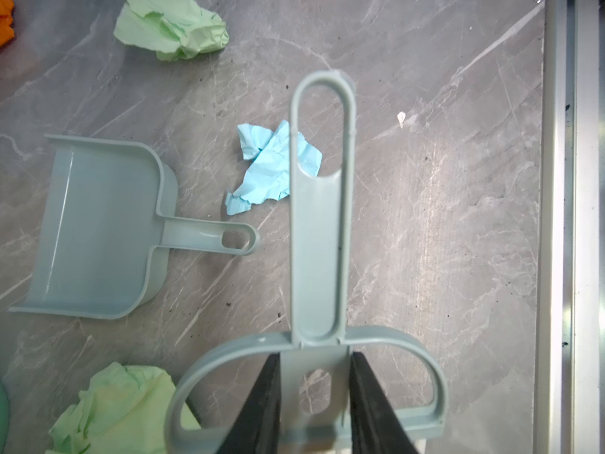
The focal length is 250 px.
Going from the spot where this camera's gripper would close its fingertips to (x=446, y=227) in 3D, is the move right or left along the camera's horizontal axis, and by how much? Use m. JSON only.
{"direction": "right", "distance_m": 0.114}

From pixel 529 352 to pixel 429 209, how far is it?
0.13m

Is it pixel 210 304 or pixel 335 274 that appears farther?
pixel 210 304

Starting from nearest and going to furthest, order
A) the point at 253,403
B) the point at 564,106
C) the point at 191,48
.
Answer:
the point at 253,403, the point at 191,48, the point at 564,106

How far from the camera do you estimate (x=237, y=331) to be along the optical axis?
20.3cm

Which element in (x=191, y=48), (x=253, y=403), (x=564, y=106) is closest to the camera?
(x=253, y=403)

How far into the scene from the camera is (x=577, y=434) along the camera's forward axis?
18.4 centimetres

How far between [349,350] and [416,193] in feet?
0.51

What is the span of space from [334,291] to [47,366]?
0.25 metres

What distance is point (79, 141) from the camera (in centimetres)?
21.5

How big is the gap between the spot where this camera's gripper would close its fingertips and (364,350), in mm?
118

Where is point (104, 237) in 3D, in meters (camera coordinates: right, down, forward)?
(-0.160, 0.008, 0.215)

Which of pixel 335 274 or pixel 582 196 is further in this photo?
pixel 582 196

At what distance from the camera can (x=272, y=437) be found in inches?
3.41

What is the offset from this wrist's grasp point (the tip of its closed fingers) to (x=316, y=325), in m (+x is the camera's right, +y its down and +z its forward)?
(0.000, -0.018, -0.008)

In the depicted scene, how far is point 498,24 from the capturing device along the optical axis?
0.22 metres

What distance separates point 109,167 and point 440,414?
0.899 feet

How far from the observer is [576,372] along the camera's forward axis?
0.19m

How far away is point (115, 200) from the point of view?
21.8cm

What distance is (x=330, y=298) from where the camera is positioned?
8.6 centimetres

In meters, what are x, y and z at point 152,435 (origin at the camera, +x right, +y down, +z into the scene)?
(-0.102, 0.133, 0.182)

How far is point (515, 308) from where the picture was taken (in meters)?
0.19

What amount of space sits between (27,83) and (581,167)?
48.3 cm

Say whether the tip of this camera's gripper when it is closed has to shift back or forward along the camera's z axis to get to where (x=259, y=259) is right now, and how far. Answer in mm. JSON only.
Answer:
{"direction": "forward", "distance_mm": 113}

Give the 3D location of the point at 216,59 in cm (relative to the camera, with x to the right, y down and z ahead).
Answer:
(-7.6, -13.9, 22.7)

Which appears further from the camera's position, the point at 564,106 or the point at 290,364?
the point at 564,106

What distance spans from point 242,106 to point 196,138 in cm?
4.7
